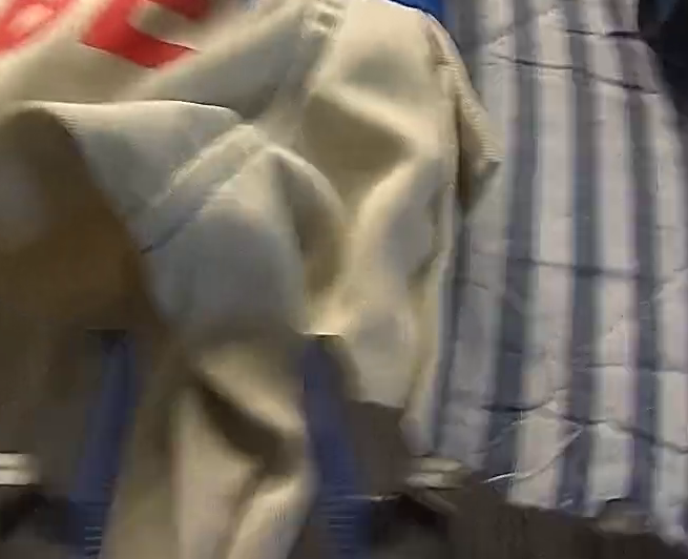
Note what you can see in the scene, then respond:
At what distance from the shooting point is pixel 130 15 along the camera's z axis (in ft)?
0.740

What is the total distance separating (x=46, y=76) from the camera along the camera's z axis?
8.52 inches

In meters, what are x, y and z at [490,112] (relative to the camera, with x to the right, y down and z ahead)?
(0.056, -0.060, 0.236)

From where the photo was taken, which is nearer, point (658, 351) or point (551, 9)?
point (658, 351)

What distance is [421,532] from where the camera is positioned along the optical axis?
83 mm

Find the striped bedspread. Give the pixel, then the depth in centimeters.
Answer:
[674, 289], 21.1 centimeters

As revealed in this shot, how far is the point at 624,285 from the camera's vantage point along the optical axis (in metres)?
0.211

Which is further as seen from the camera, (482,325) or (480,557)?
(482,325)

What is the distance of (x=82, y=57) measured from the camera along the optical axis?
219 millimetres

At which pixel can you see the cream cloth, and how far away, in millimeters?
(203, 248), 144 millimeters

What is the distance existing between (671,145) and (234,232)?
18.3 cm

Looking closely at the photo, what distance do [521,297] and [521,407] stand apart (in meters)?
0.036

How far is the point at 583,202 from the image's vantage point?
8.78 inches

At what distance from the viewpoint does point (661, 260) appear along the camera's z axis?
0.705 feet

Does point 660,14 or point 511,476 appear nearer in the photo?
point 511,476

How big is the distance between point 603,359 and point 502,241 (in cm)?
5.3

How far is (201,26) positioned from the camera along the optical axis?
9.19 inches

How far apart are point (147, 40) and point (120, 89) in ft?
0.077

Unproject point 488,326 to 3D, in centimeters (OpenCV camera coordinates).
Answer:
(4.6, 1.6, 20.5)
